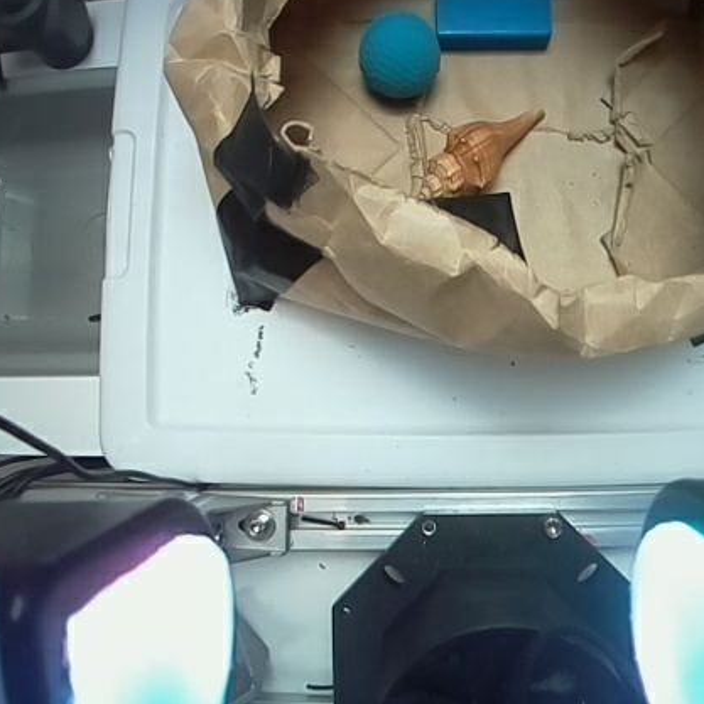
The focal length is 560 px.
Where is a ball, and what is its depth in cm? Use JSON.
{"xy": [400, 56], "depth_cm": 29.9}
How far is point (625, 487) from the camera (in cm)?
30.9
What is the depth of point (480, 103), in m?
0.32
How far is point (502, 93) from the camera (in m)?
0.32
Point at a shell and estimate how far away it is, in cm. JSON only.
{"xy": [476, 152], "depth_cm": 30.2}
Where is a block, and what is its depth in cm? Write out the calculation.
Pixel: (493, 16)
Edges: (436, 18), (552, 18)
Apparent span = 552 - 436 = 116 px
Real span ≈ 6.8 cm
Distance from the camera = focal length · real span / apparent span = 560 · 6.8 / 116 = 32.8 cm
